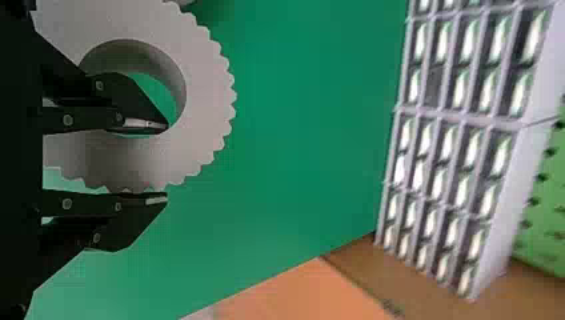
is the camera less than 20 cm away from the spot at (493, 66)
nope
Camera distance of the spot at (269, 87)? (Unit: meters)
Estimated at 0.418 m.
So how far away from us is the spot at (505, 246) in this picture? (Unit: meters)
0.552 m or so.
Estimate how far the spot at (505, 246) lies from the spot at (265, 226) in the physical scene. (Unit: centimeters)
46.9 cm or so.
